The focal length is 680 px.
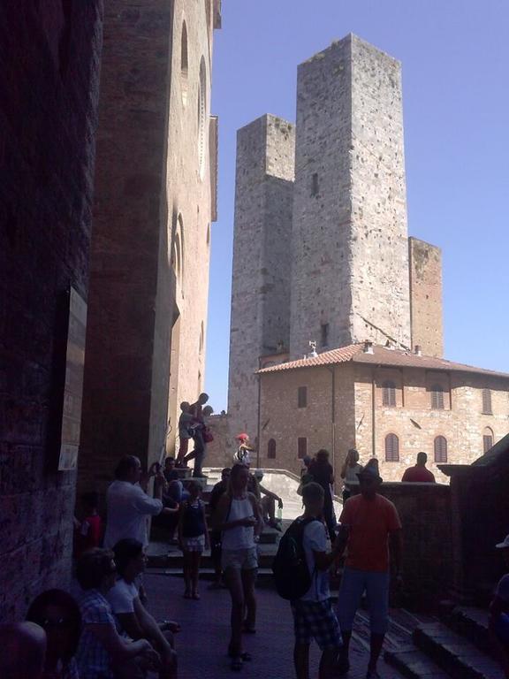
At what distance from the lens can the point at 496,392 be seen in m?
30.3

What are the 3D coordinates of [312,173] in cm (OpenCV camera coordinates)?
(282, -808, 3338)

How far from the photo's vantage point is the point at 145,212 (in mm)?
8766

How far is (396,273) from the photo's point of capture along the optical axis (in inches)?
1268

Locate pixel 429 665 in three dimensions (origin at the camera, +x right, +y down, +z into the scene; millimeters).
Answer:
(1368, 2553, 5367)

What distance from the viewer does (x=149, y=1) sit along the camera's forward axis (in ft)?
30.5

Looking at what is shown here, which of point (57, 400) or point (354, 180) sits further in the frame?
point (354, 180)

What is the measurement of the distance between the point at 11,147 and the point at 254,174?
118 feet

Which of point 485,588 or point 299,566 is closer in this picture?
point 299,566

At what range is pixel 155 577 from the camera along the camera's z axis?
8.29 metres

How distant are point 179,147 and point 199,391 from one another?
380 inches

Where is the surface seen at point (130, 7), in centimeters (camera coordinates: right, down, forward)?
(-168, -449, 926)

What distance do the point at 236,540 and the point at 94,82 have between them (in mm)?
3801

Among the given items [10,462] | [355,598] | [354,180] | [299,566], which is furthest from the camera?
[354,180]

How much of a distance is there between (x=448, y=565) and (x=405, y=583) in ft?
1.79

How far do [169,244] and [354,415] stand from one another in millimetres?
18038

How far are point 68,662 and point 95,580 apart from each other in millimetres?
547

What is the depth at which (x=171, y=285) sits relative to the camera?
11.4 metres

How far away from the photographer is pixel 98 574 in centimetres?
318

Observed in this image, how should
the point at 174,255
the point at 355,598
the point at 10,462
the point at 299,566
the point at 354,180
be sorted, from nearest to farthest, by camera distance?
the point at 10,462
the point at 299,566
the point at 355,598
the point at 174,255
the point at 354,180

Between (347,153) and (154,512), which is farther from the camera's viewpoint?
(347,153)

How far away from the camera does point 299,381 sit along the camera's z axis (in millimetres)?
29328

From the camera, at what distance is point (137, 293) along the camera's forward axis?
338 inches
